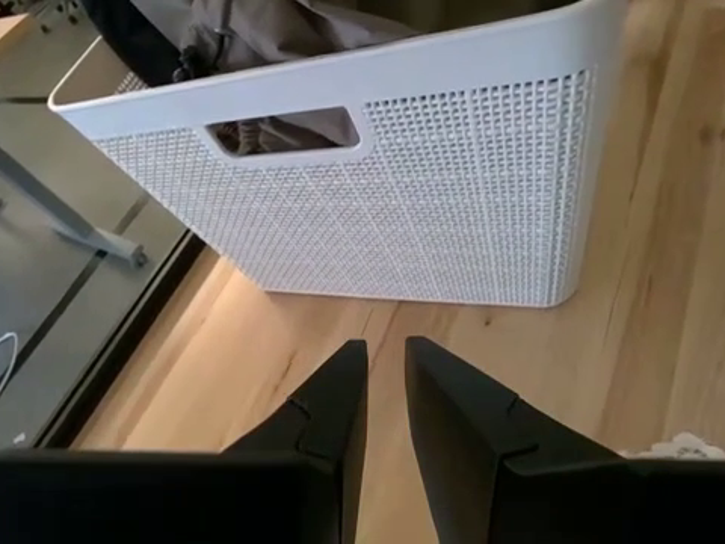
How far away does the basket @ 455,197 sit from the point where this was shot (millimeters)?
252 mm
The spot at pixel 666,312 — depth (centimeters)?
31.2 cm
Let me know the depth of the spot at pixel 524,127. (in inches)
8.0 in
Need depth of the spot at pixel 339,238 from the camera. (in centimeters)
31.3 cm
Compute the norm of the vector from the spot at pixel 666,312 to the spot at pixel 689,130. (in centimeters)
16.2 cm
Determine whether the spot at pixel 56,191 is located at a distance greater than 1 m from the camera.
yep
